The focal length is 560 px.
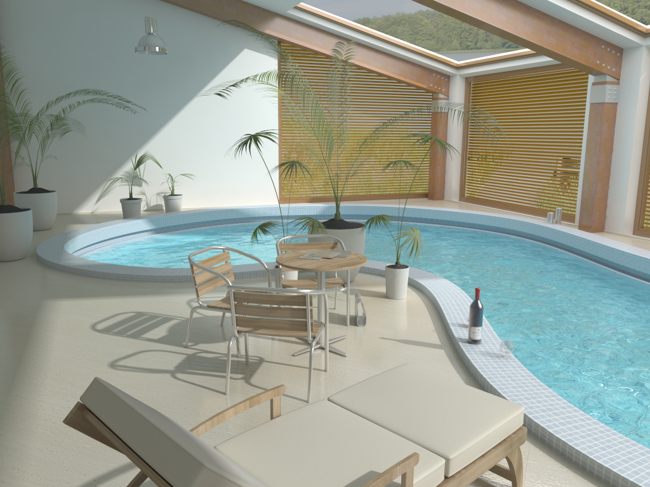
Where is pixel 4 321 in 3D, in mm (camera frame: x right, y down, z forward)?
(-2838, 695, 4988)

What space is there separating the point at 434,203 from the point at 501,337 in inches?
332

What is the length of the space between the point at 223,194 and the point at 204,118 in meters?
1.68

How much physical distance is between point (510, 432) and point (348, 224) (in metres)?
3.89

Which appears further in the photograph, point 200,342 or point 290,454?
point 200,342

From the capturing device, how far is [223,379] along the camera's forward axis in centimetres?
386

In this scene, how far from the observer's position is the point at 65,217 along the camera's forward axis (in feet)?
36.3

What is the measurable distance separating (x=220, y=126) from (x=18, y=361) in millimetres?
8838

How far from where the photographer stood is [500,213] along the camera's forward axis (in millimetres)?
12052

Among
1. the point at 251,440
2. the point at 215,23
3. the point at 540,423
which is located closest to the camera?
the point at 251,440

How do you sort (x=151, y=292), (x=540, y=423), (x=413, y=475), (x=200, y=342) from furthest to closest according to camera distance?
1. (x=151, y=292)
2. (x=200, y=342)
3. (x=540, y=423)
4. (x=413, y=475)

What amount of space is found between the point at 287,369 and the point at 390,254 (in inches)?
208

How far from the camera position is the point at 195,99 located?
39.4ft

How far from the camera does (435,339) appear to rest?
182 inches

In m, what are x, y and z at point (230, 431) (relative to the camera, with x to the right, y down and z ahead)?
(-0.54, 1.07, 3.19)

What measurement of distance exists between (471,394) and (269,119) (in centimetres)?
1074

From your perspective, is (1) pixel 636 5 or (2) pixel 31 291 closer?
(2) pixel 31 291

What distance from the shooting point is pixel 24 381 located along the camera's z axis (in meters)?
3.81

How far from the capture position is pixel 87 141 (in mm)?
11371

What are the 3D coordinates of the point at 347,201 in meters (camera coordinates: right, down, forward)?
(0.56, -1.04, 13.92)

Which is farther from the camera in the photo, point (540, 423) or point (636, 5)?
point (636, 5)

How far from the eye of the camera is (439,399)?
263 cm

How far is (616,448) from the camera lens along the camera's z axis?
2.90 metres
